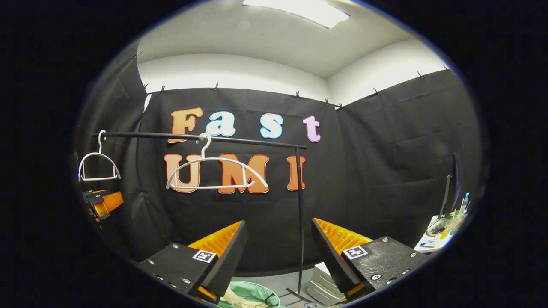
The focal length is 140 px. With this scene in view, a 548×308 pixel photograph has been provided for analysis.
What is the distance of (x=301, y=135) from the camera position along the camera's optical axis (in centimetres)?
123.5

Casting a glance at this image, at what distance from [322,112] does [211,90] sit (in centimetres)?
119.8

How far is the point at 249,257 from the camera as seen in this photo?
0.861 meters

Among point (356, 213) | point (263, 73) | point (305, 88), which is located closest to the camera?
point (356, 213)

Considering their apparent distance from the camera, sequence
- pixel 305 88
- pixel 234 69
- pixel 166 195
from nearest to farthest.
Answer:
pixel 166 195
pixel 234 69
pixel 305 88

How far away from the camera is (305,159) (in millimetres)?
1196

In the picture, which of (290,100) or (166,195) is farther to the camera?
(290,100)

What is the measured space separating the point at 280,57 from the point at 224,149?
2.192 m

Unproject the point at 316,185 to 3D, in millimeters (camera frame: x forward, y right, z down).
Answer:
(1179, 378, 294)

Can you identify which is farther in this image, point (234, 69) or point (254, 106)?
point (234, 69)

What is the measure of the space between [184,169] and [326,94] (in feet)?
9.159

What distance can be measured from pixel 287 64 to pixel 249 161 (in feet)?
7.603

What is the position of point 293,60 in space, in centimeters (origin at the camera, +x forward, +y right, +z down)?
(190.9, 34.0, -203.4)

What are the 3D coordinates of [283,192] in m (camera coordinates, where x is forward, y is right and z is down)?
(1.072, 0.069, 0.321)

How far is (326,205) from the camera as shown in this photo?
3.851 ft

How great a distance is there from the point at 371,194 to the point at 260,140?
1.164 metres

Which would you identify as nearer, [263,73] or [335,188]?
[335,188]

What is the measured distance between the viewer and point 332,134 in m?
1.365

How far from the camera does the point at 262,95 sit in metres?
1.221

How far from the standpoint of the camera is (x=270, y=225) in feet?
3.214

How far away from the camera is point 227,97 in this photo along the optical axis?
1.103m

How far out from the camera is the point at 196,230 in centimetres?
78.5

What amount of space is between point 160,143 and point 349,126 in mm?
1881
